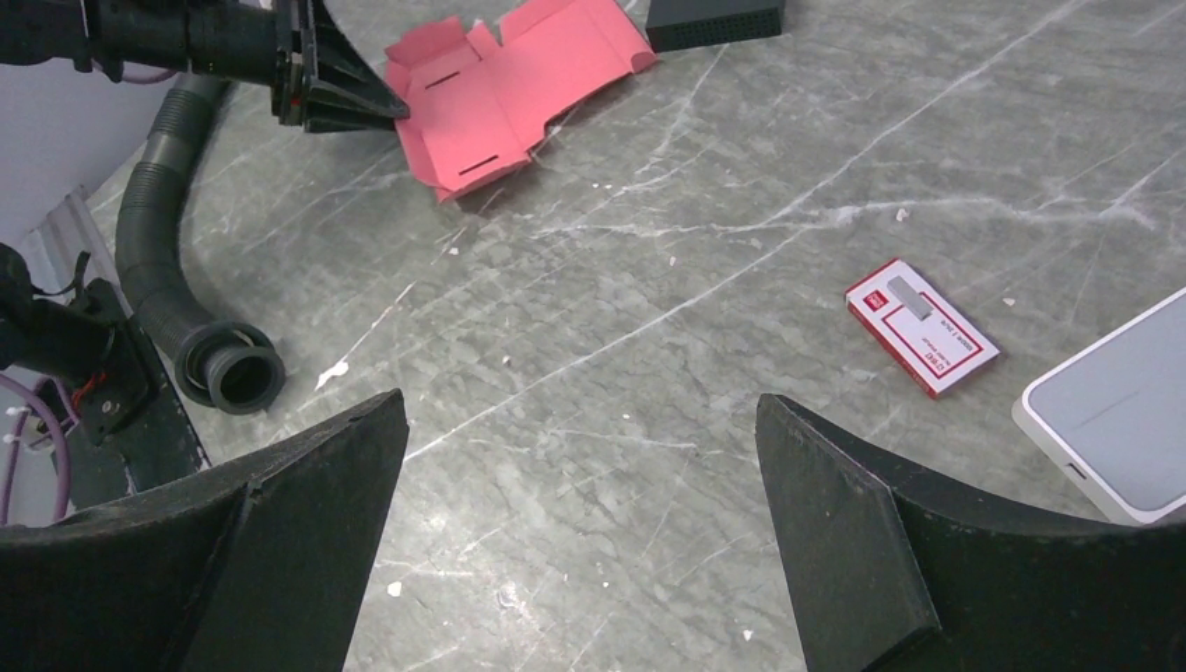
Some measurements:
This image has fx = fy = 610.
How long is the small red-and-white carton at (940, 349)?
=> 71 millimeters
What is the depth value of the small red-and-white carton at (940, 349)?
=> 309 millimeters
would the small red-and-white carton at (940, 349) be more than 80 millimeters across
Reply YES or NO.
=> NO
